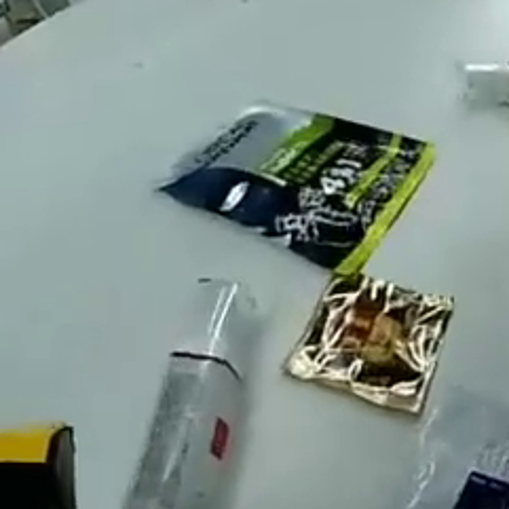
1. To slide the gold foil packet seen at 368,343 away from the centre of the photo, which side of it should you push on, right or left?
Left.
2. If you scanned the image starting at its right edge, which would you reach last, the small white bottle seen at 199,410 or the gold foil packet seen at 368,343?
The small white bottle.
